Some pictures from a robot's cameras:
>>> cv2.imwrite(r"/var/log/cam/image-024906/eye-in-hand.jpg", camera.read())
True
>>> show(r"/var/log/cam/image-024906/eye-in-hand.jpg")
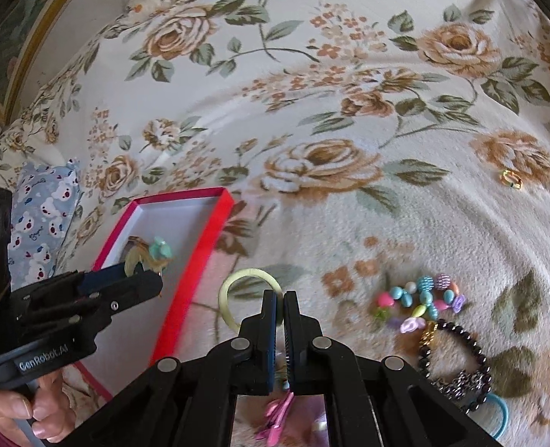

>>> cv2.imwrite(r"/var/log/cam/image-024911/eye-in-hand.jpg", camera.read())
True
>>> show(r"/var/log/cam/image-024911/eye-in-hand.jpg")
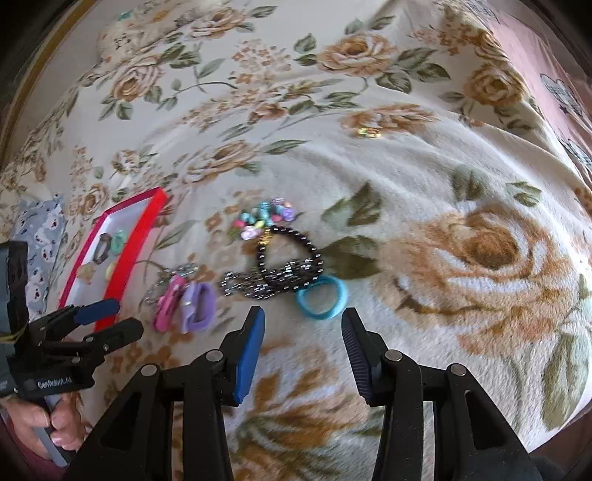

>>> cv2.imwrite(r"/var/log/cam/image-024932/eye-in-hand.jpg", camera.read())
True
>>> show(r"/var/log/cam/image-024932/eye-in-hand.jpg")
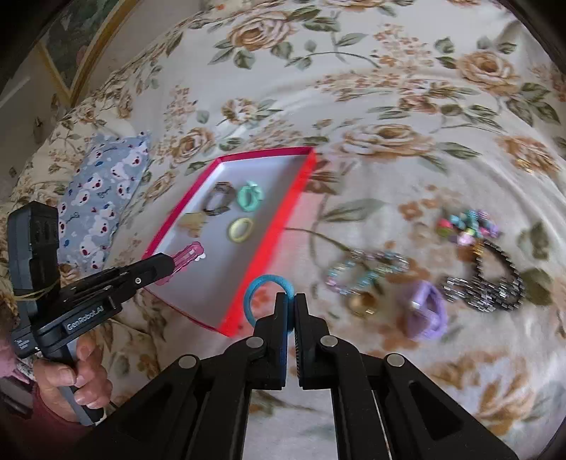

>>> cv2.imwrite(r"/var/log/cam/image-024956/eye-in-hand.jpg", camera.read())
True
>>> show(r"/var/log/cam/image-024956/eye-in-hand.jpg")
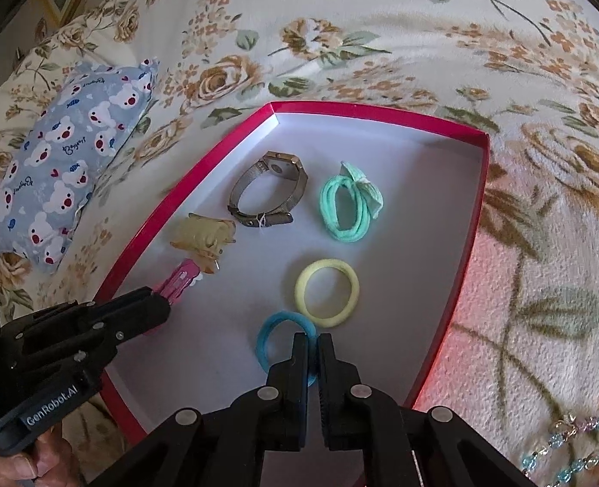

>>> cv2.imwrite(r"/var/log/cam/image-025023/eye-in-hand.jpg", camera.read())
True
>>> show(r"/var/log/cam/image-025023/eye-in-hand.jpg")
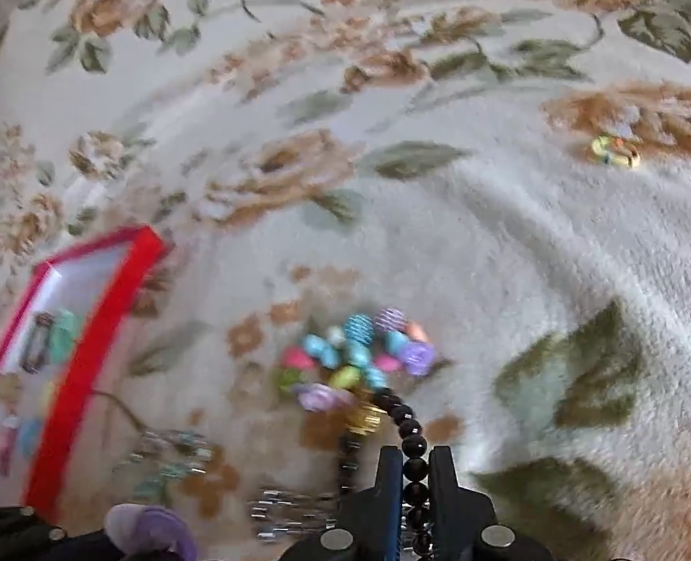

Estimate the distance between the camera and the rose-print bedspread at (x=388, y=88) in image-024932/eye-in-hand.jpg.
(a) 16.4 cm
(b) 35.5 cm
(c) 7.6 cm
b
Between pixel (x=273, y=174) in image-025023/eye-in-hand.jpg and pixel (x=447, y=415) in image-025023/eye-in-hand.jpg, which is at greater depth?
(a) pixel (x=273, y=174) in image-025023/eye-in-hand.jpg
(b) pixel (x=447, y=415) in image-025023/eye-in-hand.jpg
a
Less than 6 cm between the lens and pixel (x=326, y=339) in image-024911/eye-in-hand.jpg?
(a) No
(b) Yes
a
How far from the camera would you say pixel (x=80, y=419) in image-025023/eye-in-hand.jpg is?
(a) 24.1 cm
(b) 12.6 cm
a
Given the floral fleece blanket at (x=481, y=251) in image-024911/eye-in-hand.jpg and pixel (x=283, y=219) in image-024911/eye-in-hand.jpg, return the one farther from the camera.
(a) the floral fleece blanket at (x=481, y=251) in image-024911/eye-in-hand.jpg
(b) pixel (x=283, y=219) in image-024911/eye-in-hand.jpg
b
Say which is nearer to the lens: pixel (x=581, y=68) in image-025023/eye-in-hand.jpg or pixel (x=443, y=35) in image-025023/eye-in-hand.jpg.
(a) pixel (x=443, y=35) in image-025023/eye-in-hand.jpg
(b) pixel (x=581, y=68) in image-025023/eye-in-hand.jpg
b
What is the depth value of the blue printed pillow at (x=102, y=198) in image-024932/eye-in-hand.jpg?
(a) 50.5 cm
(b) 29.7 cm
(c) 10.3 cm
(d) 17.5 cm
a
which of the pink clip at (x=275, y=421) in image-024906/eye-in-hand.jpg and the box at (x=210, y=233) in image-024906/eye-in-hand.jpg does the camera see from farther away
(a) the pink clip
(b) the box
b
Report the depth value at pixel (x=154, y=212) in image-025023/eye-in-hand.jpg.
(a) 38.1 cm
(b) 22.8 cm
a
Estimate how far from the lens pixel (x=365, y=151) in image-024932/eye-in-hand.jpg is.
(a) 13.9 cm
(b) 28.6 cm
b
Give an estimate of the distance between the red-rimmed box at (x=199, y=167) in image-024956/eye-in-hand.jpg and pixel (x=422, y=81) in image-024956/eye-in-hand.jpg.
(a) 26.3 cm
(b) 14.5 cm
a
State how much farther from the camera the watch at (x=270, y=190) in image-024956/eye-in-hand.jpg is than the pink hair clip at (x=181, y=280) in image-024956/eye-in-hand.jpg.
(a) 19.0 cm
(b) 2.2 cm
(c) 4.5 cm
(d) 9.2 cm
c
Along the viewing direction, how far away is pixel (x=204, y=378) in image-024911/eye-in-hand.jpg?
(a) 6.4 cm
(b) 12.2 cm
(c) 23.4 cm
a
